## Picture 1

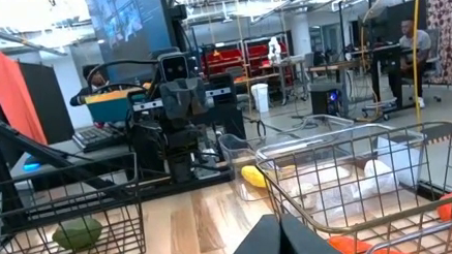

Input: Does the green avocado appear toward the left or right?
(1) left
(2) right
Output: 1
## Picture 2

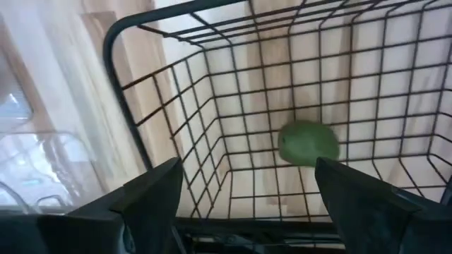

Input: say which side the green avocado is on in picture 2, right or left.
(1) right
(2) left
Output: 1
